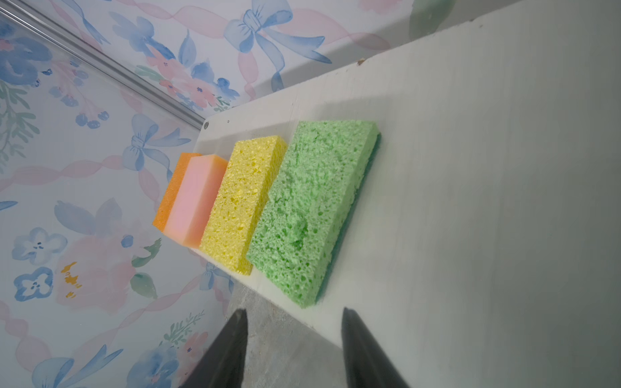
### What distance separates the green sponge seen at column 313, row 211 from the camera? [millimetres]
149 mm

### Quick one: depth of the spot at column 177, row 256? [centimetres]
64 cm

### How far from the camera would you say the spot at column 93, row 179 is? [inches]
20 in

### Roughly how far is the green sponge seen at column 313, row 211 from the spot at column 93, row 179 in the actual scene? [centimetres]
62 cm

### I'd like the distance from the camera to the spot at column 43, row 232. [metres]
0.43 m

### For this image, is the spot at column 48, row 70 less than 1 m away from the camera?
Yes

